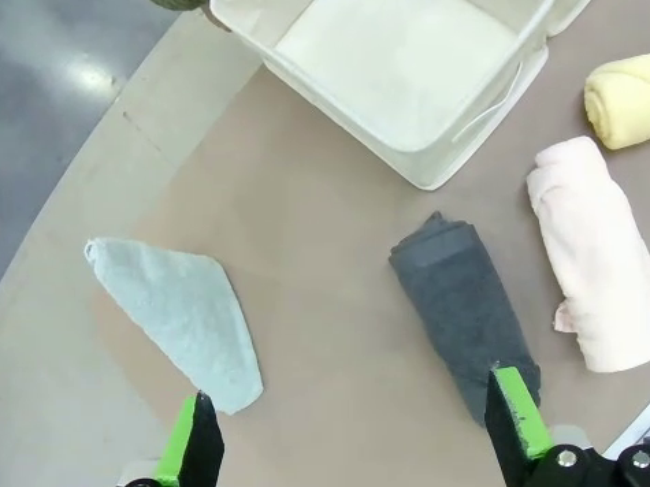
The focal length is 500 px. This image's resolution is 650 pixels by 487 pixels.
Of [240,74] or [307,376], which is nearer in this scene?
[307,376]

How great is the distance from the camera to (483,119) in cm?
44.9

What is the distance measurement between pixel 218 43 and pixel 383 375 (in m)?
1.472

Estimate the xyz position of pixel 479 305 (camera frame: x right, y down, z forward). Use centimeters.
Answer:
(13.9, 5.5, 42.8)

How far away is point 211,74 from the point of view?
162.7cm

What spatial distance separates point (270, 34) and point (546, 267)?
405mm

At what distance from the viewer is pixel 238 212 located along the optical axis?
58.2cm

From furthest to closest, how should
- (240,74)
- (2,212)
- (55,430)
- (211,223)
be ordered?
(2,212)
(55,430)
(240,74)
(211,223)

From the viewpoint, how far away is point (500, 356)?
0.418 m

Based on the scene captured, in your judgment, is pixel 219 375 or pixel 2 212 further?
pixel 2 212

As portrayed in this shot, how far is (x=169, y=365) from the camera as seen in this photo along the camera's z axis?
23.57 inches

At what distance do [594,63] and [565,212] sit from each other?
198 millimetres

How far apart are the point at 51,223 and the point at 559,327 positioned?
1930mm

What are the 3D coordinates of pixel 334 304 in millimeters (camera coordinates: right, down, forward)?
(11, 66, 540)

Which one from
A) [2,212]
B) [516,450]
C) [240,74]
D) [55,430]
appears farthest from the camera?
[2,212]

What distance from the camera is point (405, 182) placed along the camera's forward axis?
20.69 inches

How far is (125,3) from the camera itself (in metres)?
1.808

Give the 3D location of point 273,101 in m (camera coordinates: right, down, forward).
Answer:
(-0.061, -0.171, 0.579)

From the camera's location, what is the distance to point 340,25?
1.819 ft

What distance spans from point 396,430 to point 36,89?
7.250 feet

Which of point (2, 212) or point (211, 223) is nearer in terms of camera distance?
point (211, 223)

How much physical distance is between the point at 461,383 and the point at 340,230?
211 mm

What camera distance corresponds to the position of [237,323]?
1.827 ft
